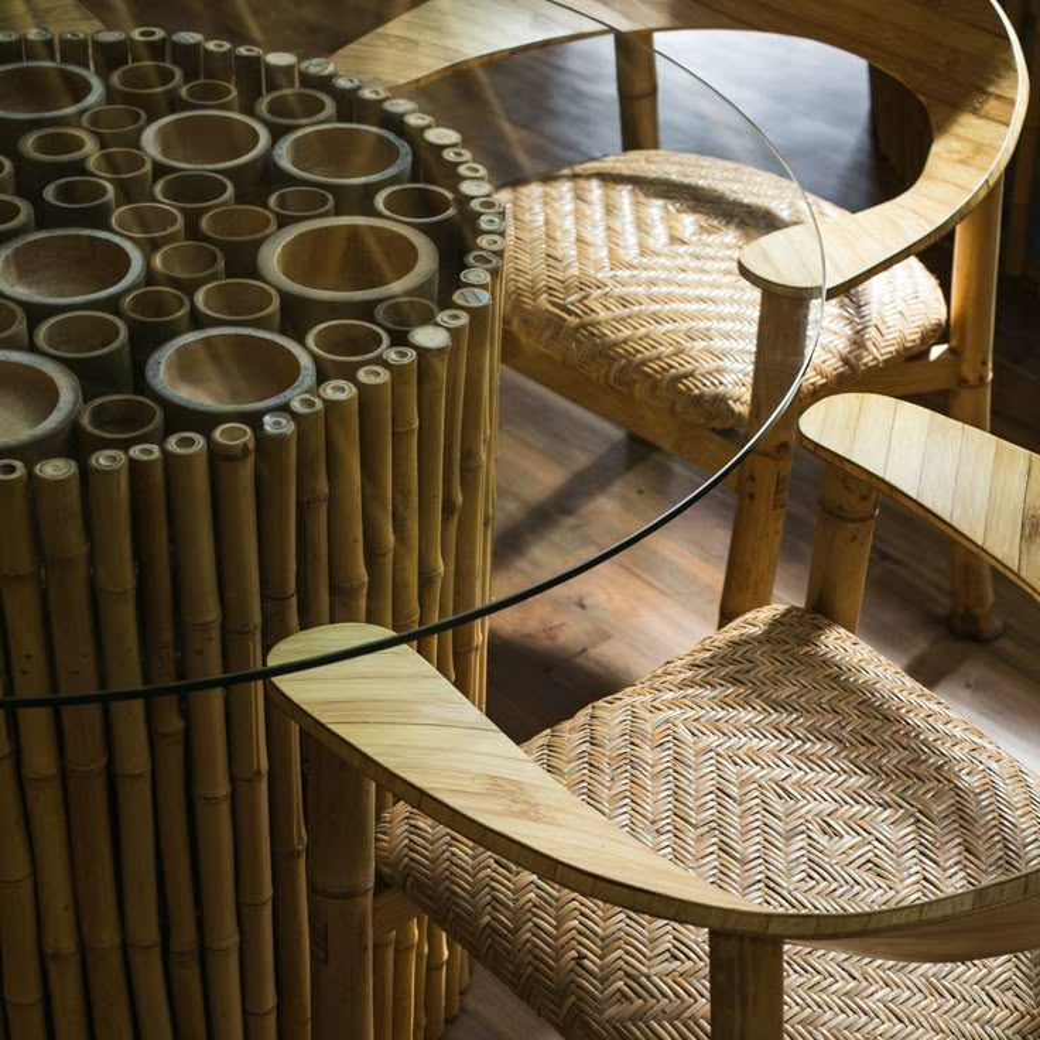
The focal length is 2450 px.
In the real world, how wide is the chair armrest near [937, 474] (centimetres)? 9 centimetres or so.
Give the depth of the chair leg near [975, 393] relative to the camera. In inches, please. Looks like 113 inches.
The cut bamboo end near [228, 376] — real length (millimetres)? About 132 millimetres, I think.
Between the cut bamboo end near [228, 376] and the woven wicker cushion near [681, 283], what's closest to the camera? the cut bamboo end
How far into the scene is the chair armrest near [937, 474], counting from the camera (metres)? About 2.13 metres.
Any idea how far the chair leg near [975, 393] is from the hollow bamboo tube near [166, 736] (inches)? I get 48 inches.
